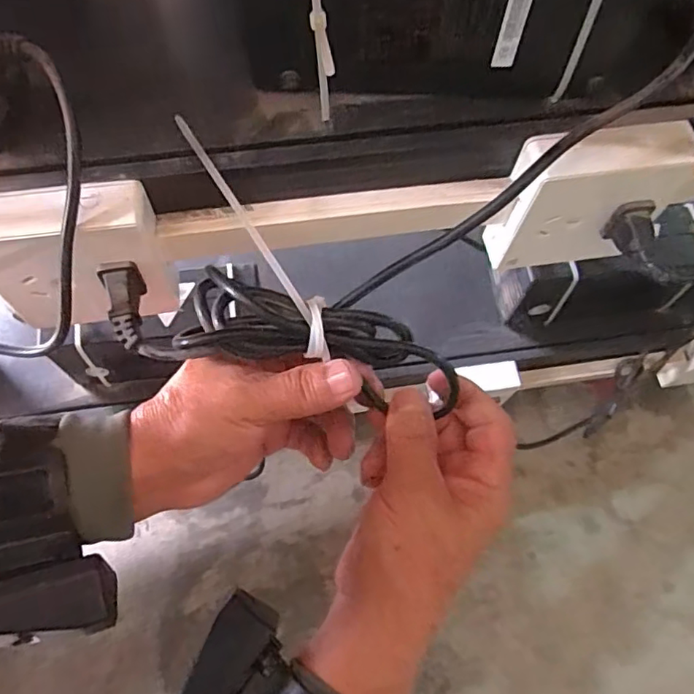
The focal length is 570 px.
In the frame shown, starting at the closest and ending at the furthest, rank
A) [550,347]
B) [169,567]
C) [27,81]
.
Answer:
[27,81] < [550,347] < [169,567]

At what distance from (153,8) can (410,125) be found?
0.17 m

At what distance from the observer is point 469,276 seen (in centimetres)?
59.1

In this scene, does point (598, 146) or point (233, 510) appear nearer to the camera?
point (598, 146)

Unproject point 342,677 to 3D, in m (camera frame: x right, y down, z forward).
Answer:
(-0.002, 0.150, 0.255)

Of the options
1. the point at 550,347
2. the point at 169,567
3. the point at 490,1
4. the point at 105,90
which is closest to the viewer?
the point at 490,1

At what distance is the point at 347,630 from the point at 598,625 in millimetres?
486

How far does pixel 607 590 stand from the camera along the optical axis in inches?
25.39

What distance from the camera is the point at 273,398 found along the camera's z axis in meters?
0.28

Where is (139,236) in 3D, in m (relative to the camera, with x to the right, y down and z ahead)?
(-0.099, -0.052, 0.271)

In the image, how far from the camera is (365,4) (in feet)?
0.83

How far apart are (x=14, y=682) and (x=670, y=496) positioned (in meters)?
0.77

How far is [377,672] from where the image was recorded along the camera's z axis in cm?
25.1

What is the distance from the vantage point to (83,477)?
0.870 feet

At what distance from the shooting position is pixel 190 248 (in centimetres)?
30.1

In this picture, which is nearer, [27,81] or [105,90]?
[27,81]

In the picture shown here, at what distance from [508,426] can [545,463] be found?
1.428 feet

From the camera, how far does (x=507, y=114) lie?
0.29 m

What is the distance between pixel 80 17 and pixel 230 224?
0.17m

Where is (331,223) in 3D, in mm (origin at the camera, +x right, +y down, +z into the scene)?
(-8, -65, 303)

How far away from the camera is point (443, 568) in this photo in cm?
26.6

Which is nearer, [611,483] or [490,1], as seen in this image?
[490,1]

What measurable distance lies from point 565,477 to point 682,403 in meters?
0.19
